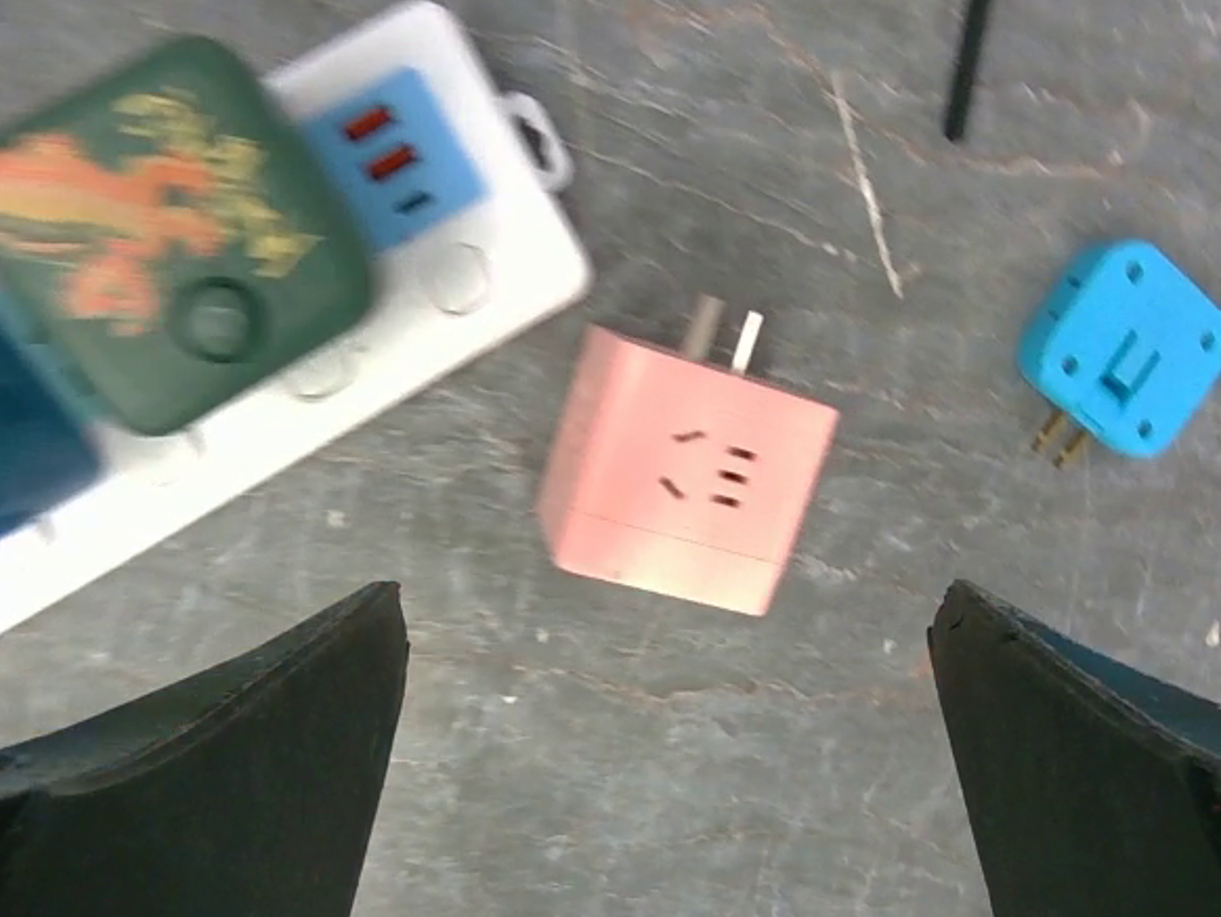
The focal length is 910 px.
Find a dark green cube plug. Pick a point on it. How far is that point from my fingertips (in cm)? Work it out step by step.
Where the fingertips would meet: pixel (669, 600), depth: about 15.0 cm
Dark green cube plug: pixel (156, 217), depth: about 15.7 cm
Ahead = object depth - fingertip depth = 15.7 - 15.0 = 0.7 cm
Right of the fingertips: about -9.0 cm
Down from the fingertips: about -6.6 cm
Distance = sqrt(ahead^2 + right^2 + down^2) = sqrt(0.7^2 + (-9.0)^2 + (-6.6)^2) = 11.2 cm
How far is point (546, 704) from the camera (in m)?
0.297
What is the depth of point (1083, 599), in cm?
34.0
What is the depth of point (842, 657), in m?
0.321
